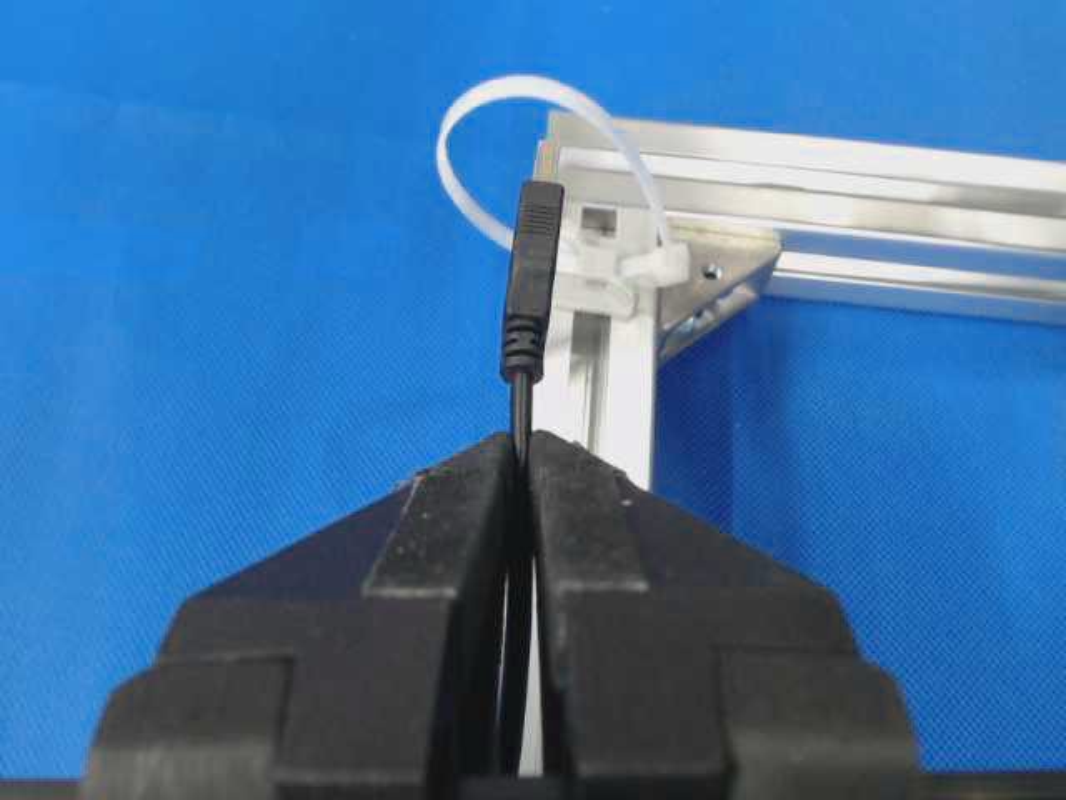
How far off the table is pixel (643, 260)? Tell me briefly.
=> Pixel (643, 260) is 0.036m above the table.
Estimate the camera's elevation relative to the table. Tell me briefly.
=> The camera is 0.224m above the table.
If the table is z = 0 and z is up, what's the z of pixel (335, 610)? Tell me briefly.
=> Relative to the table, the height of pixel (335, 610) is 0.157m.
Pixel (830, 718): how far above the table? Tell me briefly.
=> Relative to the table, the height of pixel (830, 718) is 0.163m.
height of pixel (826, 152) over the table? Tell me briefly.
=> Relative to the table, the height of pixel (826, 152) is 0.030m.
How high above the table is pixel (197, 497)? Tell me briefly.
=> Relative to the table, the height of pixel (197, 497) is 0.000m.
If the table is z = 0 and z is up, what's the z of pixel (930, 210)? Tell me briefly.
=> Measured up from the table, pixel (930, 210) is at 0.030m.
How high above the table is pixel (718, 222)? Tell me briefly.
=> Relative to the table, the height of pixel (718, 222) is 0.028m.
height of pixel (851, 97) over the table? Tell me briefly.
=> Measured up from the table, pixel (851, 97) is at 0.000m.
